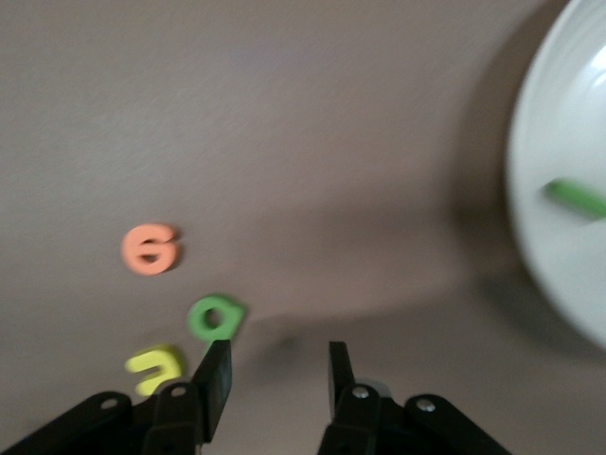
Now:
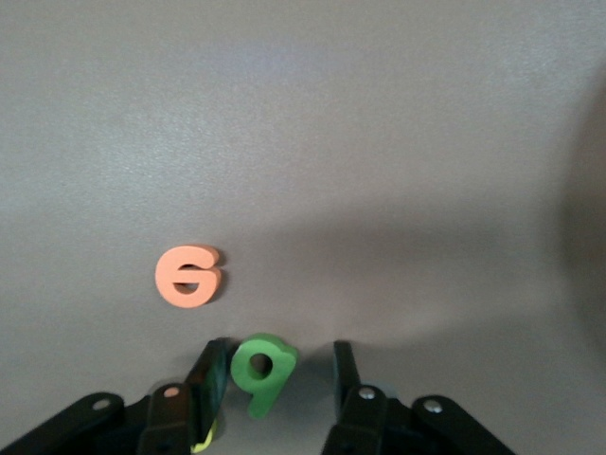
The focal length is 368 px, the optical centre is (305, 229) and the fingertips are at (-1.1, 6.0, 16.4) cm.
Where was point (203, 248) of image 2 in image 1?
[161, 226]
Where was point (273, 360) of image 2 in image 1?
[222, 313]
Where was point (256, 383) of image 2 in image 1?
[209, 332]
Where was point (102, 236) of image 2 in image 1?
[77, 220]
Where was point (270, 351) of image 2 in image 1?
[219, 306]
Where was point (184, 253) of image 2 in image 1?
[145, 231]
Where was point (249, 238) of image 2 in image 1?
[199, 216]
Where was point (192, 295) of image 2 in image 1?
[153, 264]
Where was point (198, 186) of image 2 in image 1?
[156, 175]
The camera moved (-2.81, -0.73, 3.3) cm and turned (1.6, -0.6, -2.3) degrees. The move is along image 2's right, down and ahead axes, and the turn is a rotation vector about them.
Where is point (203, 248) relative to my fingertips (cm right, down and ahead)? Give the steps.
Same point in image 1: (161, 226)
Lens distortion: small
With the camera's turn undone = (161, 226) rotated by (-1.6, 0.6, 2.3) degrees = (165, 231)
Shift in x = 165 − 203 = -38 px
Pixels from centre = 165 − 305 = -140 px
Depth = (focal length × move right − pixels from centre × move ahead) ÷ shift = (368 × (-2.81) − (-140) × 3.3) ÷ (-38) = (-1034.08 − (-462)) ÷ (-38) = -572.08 ÷ (-38) = 15.1 cm
Right of the camera = (x − centre x) × depth ÷ focal length = (203 − 305) × 15.1 ÷ 368 = -4.2 cm
Down from the camera = (y − centre y) × depth ÷ focal length = (248 − 229) × 15.1 ÷ 368 = 0.8 cm
From the fingertips = (right, down, depth) − fingertips = (-4.2, 0.8, 15.1) − (-1.1, 6.0, 16.4) = (-3.1, -5.2, -1.3) cm
Between the fingers? no
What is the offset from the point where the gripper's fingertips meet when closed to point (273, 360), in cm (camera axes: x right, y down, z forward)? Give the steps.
Same point in image 1: (222, 313)
Lens distortion: small
With the camera's turn undone = (222, 313) rotated by (-1.6, 0.6, 2.3) degrees = (222, 320)
Shift in x = 222 − 273 = -51 px
Pixels from centre = 222 − 305 = -83 px
Depth = (focal length × move right − pixels from centre × move ahead) ÷ shift = (368 × (-2.81) − (-83) × 3.3) ÷ (-51) = (-1034.08 − (-273.9)) ÷ (-51) = -760.18 ÷ (-51) = 14.9 cm
Right of the camera = (x − centre x) × depth ÷ focal length = (273 − 305) × 14.9 ÷ 368 = -1.3 cm
Down from the camera = (y − centre y) × depth ÷ focal length = (360 − 229) × 14.9 ÷ 368 = 5.3 cm
From the fingertips = (right, down, depth) − fingertips = (-1.3, 5.3, 14.9) − (-1.1, 6.0, 16.4) = (-0.2, -0.7, -1.5) cm
Between the fingers? yes
